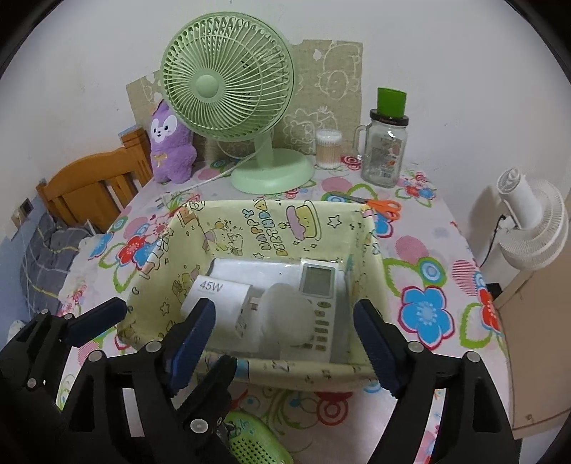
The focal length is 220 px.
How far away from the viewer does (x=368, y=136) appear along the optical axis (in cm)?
34.2

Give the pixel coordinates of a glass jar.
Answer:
[385,153]

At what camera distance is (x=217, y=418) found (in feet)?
0.224

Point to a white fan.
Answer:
(531, 225)

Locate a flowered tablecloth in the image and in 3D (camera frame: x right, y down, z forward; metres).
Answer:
(421,250), at (0.199, 0.008, 0.274)

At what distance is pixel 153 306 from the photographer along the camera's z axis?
16.5cm

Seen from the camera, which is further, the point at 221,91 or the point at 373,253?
the point at 221,91

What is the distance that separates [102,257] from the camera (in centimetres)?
32.0

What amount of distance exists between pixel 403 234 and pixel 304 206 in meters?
0.185

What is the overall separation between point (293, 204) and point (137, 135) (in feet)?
1.731

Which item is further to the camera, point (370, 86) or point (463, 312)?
point (370, 86)

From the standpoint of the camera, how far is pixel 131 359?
0.062 m

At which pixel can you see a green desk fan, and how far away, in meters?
(228,82), 0.214 meters

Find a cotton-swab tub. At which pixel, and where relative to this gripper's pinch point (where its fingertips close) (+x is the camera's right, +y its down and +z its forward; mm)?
(328, 148), offset (89, -231, 280)

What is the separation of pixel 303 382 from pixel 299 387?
0.017 m

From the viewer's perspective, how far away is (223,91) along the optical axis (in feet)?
0.744

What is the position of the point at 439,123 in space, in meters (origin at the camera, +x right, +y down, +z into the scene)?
(0.382, -0.297, 0.376)

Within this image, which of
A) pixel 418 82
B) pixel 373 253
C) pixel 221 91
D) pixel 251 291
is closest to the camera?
pixel 373 253

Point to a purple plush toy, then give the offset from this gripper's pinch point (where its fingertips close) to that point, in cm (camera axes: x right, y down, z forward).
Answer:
(171, 142), offset (-25.2, -26.3, 27.6)

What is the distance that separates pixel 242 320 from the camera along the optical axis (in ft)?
0.570

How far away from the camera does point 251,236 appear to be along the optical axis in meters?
0.236

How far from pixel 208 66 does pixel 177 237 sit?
8.65 inches

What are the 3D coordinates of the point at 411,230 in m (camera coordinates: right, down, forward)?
(0.198, -0.023, 0.302)
